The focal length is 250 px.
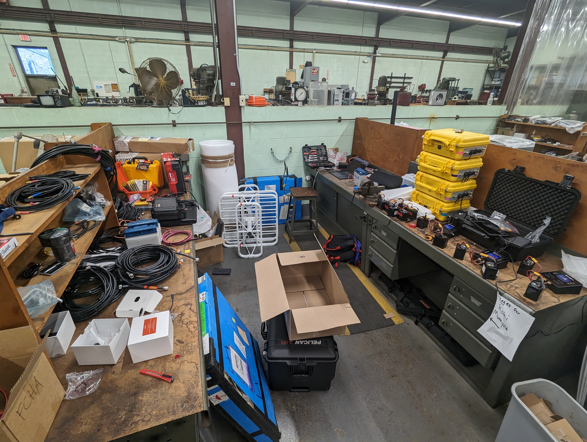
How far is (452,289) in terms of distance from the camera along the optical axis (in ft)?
5.34

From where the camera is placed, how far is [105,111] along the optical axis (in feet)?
9.35

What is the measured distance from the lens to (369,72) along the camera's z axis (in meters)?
6.50

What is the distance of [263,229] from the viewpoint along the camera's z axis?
10.7ft

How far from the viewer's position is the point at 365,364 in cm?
179

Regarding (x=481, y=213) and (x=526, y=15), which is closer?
(x=481, y=213)

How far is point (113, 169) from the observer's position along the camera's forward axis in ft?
5.64

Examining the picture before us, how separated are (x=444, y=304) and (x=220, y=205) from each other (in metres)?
2.43

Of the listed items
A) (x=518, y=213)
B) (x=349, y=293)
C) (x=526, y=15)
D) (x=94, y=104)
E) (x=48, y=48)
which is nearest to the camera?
(x=518, y=213)

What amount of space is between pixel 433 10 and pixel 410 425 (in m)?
6.62

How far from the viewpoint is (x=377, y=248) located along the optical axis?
237 cm

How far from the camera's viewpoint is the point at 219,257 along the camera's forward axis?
2809 mm

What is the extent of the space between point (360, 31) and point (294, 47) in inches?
68.5

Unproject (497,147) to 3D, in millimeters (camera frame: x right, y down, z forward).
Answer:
(1604, -577, 1992)

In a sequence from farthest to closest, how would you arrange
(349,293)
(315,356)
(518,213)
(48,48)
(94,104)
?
(48,48) > (94,104) > (349,293) > (518,213) > (315,356)

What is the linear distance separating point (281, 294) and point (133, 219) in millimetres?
1436

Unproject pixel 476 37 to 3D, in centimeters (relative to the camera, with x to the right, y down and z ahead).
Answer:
(523, -524, 723)

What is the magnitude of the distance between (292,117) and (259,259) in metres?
1.96

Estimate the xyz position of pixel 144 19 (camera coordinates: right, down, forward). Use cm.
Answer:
(-278, -377, 474)

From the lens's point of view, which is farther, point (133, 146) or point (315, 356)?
point (133, 146)

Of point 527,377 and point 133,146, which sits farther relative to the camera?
point 133,146

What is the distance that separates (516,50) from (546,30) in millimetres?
429

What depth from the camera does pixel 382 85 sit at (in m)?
3.96
